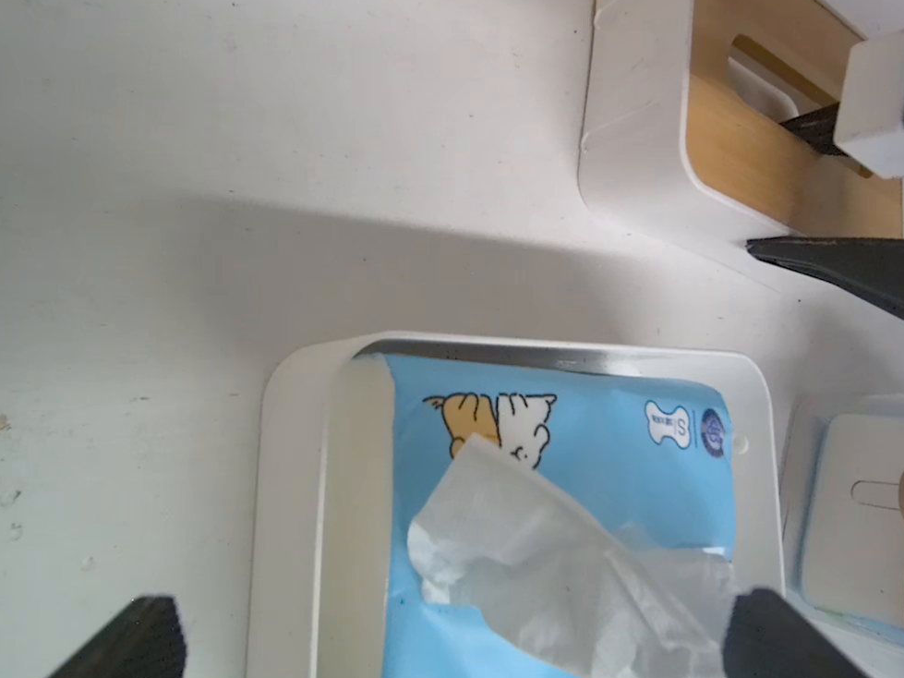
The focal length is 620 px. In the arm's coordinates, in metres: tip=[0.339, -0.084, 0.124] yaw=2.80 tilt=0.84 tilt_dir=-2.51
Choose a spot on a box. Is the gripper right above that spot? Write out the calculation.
Box: pixel (633, 107)
Where the gripper would land: (264, 512)
Error right in the image ≈ 0.137 m
Error up in the image ≈ 0.144 m
Image right, in the arm's axes = (cos(yaw), sin(yaw)) = (cos(2.80), sin(2.80)) = (-0.942, 0.335)
Image up, in the arm's axes = (-sin(yaw), cos(yaw)) = (-0.335, -0.942)
Move = error right * image right + error up * image up = 0.137 * (-0.942, 0.335) + 0.144 * (-0.335, -0.942) = (-0.177, -0.090) m
Goal = tip + move = (0.339, -0.084) + (-0.177, -0.090) = (0.162, -0.174) m
Distance to move = sqrt((-0.177)^2 + (-0.090)^2) = 0.199 m
Lined up (within 0.02 m)? 0.199 >= 0.02, so no
